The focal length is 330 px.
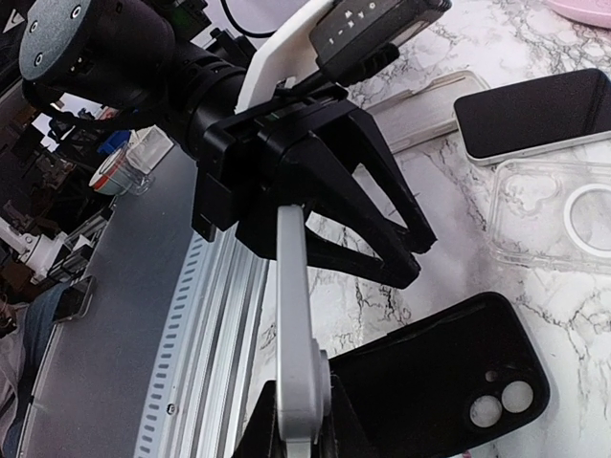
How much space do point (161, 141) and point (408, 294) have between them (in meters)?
0.642

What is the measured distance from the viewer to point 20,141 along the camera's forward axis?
215.2 centimetres

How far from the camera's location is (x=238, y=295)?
0.928ft

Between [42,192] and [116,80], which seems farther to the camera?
[42,192]

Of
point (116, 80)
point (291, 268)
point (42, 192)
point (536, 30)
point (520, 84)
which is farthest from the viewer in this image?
point (42, 192)

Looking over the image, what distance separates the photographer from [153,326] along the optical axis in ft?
1.070

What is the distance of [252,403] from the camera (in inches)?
8.12

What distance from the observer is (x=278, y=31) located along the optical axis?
0.112 meters

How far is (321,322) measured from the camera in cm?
22.0

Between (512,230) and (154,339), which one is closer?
(512,230)

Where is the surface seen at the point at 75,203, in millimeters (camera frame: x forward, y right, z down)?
(2542, -2130, -238)

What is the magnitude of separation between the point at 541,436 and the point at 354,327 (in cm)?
13.1

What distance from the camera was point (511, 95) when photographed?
215mm

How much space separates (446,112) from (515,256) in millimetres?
157

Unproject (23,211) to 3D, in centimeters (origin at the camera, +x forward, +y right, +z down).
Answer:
(215.7, -246.9, -14.8)

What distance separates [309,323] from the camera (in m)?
0.074

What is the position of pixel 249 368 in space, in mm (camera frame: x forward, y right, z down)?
(230, -42, 105)

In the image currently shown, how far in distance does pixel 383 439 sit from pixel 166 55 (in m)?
0.226

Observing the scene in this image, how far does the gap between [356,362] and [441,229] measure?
10.4cm

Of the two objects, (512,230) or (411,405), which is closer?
(411,405)

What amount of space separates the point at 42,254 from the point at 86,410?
0.629 m

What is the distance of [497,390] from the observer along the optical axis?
13.4 cm

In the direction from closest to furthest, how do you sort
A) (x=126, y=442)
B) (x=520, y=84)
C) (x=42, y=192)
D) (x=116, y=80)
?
(x=116, y=80), (x=520, y=84), (x=126, y=442), (x=42, y=192)
